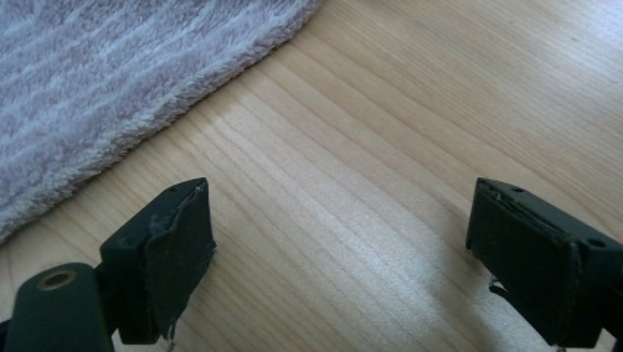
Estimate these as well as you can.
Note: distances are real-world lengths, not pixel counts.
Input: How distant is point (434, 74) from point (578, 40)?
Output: about 6.6 centimetres
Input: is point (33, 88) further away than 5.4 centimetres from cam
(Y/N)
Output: Y
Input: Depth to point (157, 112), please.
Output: about 12.4 centimetres
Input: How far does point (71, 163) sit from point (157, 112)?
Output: about 3.6 centimetres
